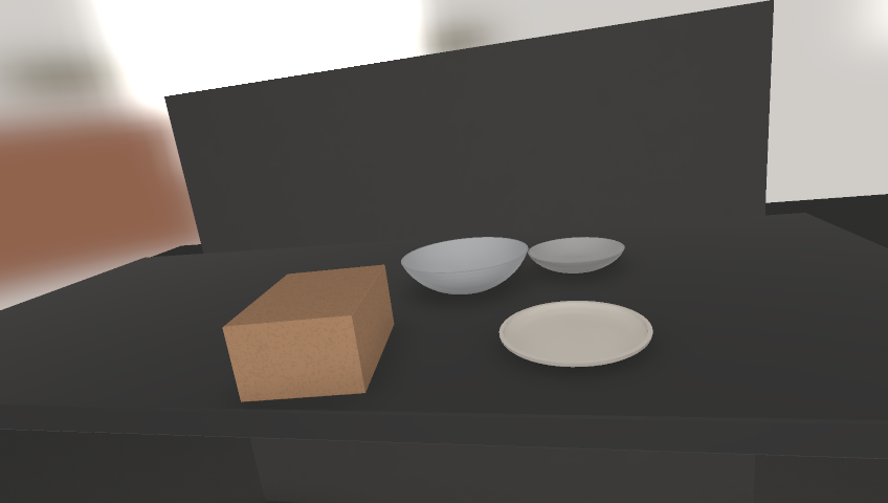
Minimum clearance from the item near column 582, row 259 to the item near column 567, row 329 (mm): 99 mm
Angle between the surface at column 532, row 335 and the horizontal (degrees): 0°
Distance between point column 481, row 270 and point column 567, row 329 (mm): 138 mm
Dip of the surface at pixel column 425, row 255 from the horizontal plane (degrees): 59°
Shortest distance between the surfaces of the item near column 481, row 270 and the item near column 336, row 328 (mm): 62 mm
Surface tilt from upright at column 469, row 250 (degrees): 38°
